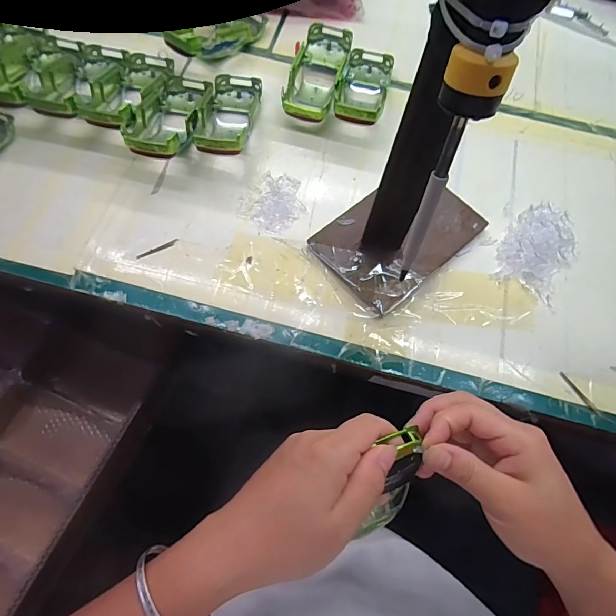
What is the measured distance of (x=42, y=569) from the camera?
394mm

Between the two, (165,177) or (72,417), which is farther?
(72,417)

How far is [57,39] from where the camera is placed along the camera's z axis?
0.45 meters

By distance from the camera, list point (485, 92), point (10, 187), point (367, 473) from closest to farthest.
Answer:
point (485, 92), point (367, 473), point (10, 187)

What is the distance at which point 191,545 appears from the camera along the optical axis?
213 millimetres

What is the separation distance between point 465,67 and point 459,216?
23.7 centimetres

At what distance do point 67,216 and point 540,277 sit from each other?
45.4cm

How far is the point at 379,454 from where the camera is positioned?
0.22 meters

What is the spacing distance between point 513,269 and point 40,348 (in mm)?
554

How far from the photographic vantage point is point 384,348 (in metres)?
0.34

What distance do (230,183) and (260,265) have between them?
97 millimetres

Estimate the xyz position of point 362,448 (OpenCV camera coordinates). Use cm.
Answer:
(3.0, 7.9, 21.7)

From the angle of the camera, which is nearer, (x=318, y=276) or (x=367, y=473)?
(x=367, y=473)

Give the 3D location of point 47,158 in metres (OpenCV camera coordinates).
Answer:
(-0.267, -0.153, 0.399)

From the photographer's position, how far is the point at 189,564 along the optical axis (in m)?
0.21

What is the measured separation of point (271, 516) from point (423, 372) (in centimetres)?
18.3

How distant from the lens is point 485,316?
354mm

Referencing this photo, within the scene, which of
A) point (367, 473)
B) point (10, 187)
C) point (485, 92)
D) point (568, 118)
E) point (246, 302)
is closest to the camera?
point (485, 92)

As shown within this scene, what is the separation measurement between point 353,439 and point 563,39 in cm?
57.7

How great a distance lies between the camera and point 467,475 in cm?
22.8

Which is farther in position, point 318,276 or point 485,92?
point 318,276

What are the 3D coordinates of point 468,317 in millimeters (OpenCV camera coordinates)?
(146, 8, 353)

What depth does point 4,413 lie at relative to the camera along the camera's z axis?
0.47 m
